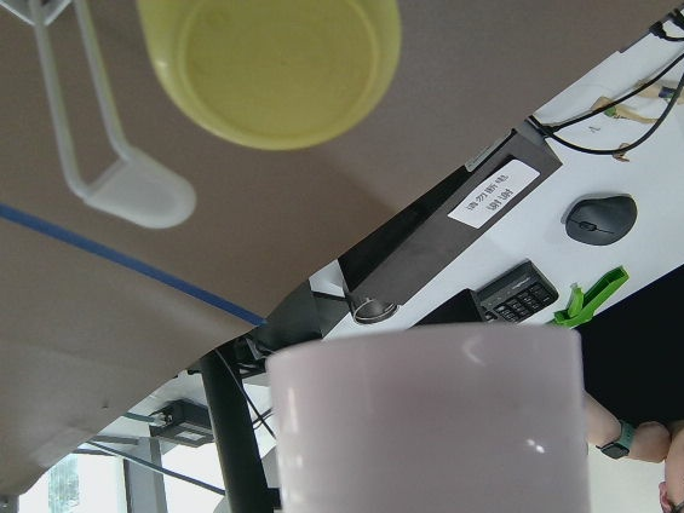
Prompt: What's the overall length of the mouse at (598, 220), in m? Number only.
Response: 0.097

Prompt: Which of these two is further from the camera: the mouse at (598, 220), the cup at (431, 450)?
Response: mouse

